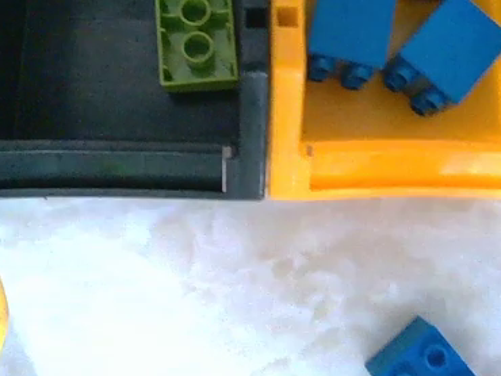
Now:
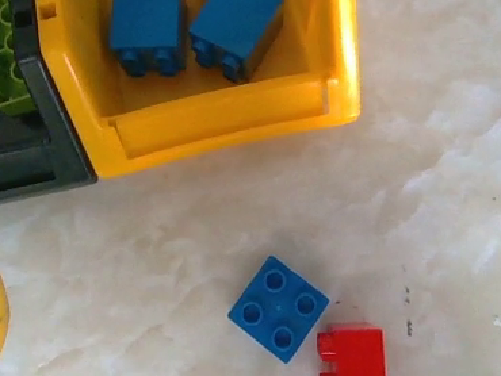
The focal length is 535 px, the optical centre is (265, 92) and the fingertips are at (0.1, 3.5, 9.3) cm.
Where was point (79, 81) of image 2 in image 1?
[299, 105]
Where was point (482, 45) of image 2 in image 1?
out of view
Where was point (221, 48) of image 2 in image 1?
[430, 81]
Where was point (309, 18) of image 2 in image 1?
out of view
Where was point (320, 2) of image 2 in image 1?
out of view
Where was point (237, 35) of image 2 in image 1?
[455, 75]
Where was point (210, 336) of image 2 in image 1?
out of view
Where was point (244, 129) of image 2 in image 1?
[441, 185]
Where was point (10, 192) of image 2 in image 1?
[167, 192]
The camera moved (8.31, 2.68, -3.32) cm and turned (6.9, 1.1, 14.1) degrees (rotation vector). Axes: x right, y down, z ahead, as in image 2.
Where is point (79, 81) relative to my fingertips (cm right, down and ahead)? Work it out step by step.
In image 1: (299, 105)
Lens distortion: small
Without the rotation = (299, 105) rotated by (-6.9, -1.1, -14.1) degrees = (299, 162)
Shift in x = 299 - 79 = 220 px
Pixels from centre = 299 - 265 = 34 px
Depth = (focal length · move right - pixels from centre · move ahead) / shift = (535 · 8.31 - 34 · (-3.32)) / 220 = (4445.85 - (-112.88)) / 220 = 4558.73 / 220 = 20.7 cm
Right of the camera = (x - centre x) · depth / focal length = (79 - 265) · 20.7 / 535 = -7.2 cm
Down from the camera = (y - centre y) · depth / focal length = (81 - 92) · 20.7 / 535 = -0.4 cm
From the fingertips = (right, down, depth) - fingertips = (-7.2, -0.4, 20.7) - (0.1, 3.5, 9.3) = (-7.3, -3.9, 11.4) cm
Between the fingers? no
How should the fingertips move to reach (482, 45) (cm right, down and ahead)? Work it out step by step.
In image 1: out of view, so can't triangulate
Depth by eye ≈ 28.2 cm
Right of the camera = (x - centre x) · depth / focal length = (482 - 265) · 28.2 / 535 = 11.4 cm
Down from the camera = (y - centre y) · depth / focal length = (45 - 92) · 28.2 / 535 = -2.5 cm
From the fingertips = (right, down, depth) - fingertips = (11.4, -2.5, 28.2) - (0.1, 3.5, 9.3) = (11.3, -6.0, 18.9) cm
Between the fingers? no
